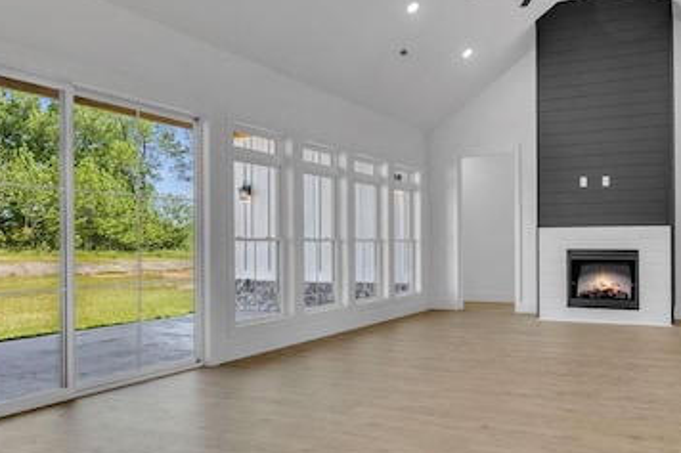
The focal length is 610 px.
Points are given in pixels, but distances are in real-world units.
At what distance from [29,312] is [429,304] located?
642cm

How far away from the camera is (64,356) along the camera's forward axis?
467cm

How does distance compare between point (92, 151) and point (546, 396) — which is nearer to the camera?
point (546, 396)

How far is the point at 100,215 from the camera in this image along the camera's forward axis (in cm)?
500

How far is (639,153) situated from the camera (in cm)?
756

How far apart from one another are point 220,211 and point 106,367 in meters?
1.66

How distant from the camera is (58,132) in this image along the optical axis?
4.73 meters

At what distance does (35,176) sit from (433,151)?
6.44 meters

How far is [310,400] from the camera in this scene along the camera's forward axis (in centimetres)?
429

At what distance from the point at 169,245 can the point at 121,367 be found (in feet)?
3.56

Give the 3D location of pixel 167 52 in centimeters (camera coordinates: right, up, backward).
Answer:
(-139, 144, -546)

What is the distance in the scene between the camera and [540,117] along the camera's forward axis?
836 cm

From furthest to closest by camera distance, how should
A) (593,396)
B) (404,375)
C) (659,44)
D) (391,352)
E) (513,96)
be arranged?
(513,96) → (659,44) → (391,352) → (404,375) → (593,396)

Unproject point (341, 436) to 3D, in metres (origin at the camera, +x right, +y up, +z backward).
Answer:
(0.02, -1.20, -3.44)

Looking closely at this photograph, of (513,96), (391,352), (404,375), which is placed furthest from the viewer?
(513,96)

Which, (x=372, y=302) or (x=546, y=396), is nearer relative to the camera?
(x=546, y=396)

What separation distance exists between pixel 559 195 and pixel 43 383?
6.42 meters

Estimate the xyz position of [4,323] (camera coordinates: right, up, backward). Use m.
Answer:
(-2.16, -0.65, -4.36)

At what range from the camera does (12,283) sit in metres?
4.39

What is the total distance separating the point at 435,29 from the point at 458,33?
45 cm

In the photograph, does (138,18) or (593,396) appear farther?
(138,18)

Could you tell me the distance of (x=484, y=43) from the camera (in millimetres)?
8093

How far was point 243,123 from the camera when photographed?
627 cm
